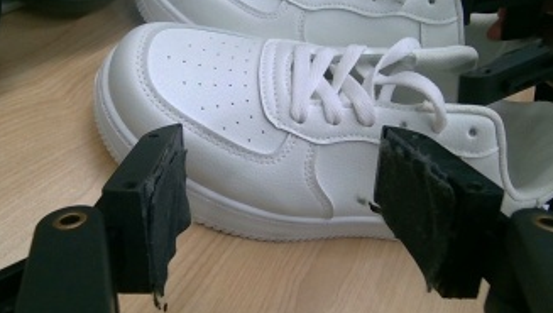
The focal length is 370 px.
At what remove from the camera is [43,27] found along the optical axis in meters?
0.21

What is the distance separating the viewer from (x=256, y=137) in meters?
0.17

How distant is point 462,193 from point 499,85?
0.466ft

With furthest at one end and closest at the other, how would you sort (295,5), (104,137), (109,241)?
(295,5), (104,137), (109,241)

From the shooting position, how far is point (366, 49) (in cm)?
19.0

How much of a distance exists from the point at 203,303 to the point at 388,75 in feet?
0.47

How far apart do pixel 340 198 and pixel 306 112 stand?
0.05 m

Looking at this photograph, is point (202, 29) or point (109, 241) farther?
point (202, 29)

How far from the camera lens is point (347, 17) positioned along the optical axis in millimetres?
221

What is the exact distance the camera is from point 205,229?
0.20m

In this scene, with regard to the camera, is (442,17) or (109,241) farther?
(442,17)

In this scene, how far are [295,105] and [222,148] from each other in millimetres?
39

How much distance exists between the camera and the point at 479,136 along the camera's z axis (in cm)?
18.0

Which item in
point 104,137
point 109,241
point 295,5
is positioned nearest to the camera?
point 109,241

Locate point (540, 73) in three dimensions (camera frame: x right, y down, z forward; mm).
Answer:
(128, -41, 188)

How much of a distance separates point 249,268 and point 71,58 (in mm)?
159

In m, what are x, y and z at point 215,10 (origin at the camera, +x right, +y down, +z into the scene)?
(-0.037, -0.087, 0.214)

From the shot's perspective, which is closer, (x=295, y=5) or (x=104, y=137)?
(x=104, y=137)

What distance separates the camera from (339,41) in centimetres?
22.2

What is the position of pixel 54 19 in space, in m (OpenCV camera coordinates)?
(-0.137, -0.085, 0.213)

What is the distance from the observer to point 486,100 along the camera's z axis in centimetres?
19.1

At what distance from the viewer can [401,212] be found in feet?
0.32

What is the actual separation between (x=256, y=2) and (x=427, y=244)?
17.7cm
